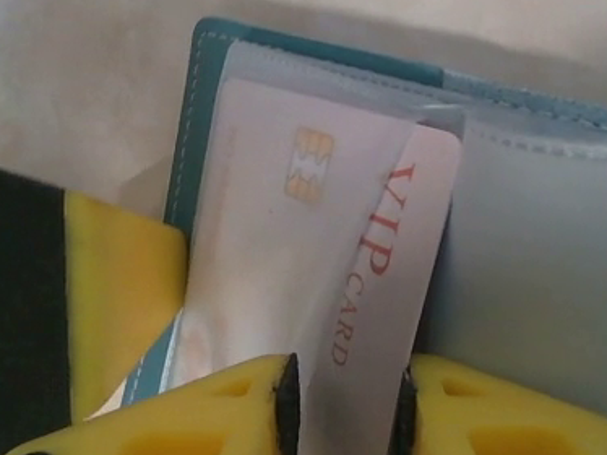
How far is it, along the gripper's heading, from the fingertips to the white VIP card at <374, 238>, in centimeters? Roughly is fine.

Still 2 cm.

